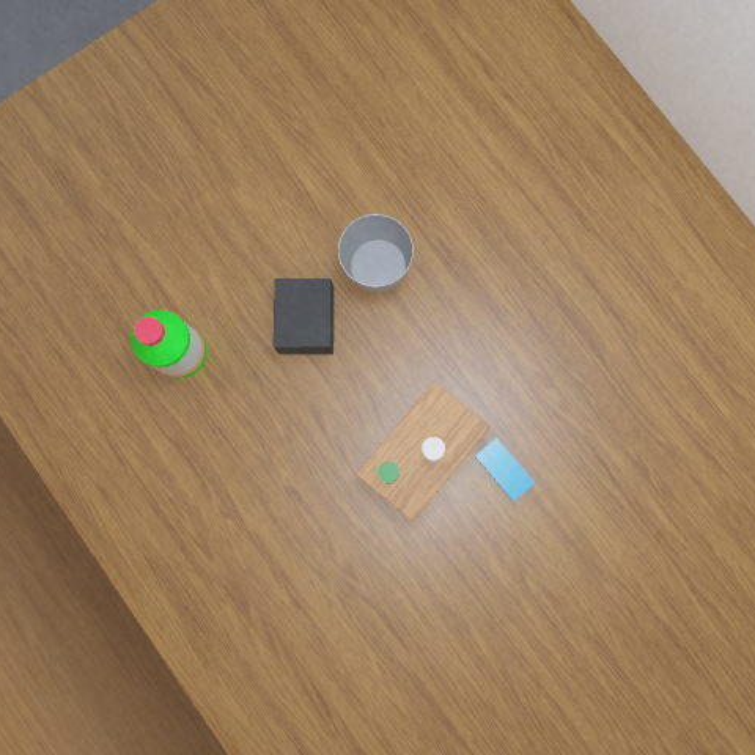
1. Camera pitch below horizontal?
81 degrees
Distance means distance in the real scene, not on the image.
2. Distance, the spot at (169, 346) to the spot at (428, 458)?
12.3 inches
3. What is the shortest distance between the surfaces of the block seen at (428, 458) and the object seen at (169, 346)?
9.3 inches
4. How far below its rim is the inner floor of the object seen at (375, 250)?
2.7 inches
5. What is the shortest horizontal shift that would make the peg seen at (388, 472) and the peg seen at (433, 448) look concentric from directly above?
2.2 inches
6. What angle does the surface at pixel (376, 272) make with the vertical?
90 degrees
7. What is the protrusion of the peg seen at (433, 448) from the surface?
1.1 inches
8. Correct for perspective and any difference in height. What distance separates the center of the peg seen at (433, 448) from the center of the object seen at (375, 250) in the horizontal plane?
9.6 inches
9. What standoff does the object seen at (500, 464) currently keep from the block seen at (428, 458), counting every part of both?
0.3 inches
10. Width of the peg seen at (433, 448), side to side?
1.0 inches
